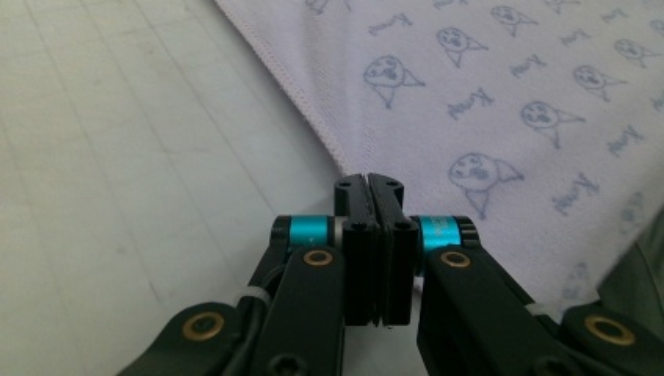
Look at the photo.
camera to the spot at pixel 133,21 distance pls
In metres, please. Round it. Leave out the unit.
0.15
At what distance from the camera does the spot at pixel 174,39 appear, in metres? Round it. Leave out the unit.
0.15
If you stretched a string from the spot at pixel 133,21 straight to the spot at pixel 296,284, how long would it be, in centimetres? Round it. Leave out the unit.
15
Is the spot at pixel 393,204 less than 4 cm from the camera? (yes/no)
no
